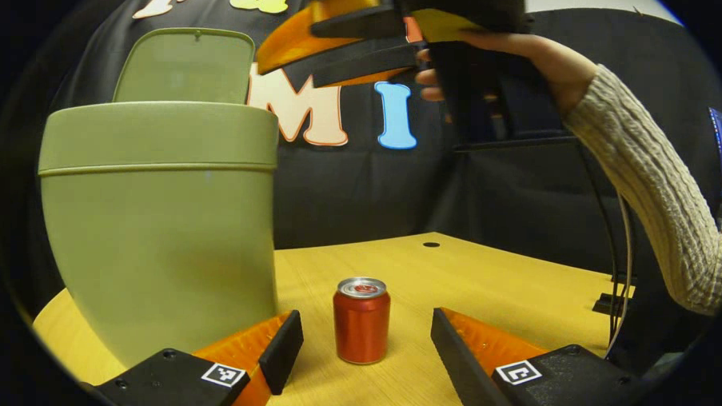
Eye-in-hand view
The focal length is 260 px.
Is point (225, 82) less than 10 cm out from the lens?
no

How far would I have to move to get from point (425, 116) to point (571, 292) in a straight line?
83.5 cm

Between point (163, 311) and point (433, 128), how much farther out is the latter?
82.1 cm

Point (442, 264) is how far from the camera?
59.7 cm

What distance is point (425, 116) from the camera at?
91.9 cm

